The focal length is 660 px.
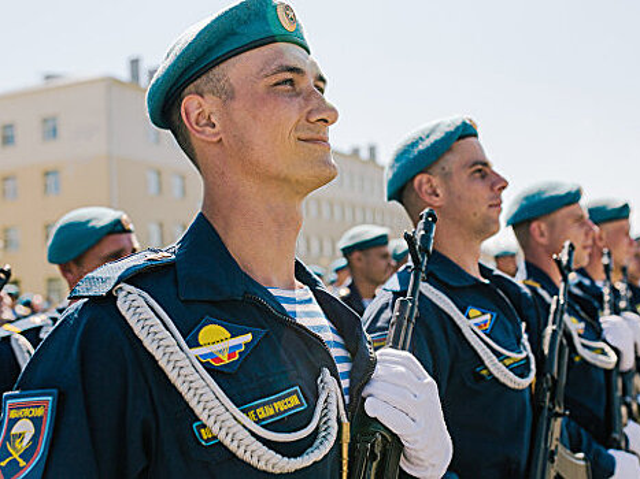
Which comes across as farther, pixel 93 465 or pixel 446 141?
pixel 446 141

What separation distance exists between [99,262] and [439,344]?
1.84 metres

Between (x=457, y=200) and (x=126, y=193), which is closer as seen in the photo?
(x=457, y=200)

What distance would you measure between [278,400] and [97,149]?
30459mm

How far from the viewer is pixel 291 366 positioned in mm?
1463

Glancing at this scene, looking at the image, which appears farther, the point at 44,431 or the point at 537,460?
the point at 537,460

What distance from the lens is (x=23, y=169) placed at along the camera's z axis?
32009mm

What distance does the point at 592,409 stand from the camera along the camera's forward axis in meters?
3.33

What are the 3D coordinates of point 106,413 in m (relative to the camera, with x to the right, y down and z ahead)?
(-0.39, 0.32, 1.23)

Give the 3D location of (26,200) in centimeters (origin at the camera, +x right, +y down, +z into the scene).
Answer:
(-1388, -185, 3175)

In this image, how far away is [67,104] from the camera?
3053 centimetres

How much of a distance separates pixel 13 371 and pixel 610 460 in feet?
9.08

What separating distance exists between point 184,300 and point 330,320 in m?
0.54

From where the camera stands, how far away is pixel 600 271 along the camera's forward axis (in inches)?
182

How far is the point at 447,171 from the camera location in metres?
2.94

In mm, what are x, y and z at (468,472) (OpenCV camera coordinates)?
(550, 868, 2423)

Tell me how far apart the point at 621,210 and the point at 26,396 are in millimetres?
5059

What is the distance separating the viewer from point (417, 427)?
172cm

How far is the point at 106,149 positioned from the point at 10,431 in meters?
30.1

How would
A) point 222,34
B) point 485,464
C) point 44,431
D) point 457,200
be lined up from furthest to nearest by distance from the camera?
point 457,200
point 485,464
point 222,34
point 44,431

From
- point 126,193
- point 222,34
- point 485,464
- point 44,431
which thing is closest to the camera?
point 44,431

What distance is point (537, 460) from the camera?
2.54m

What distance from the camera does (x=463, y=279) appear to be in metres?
2.71
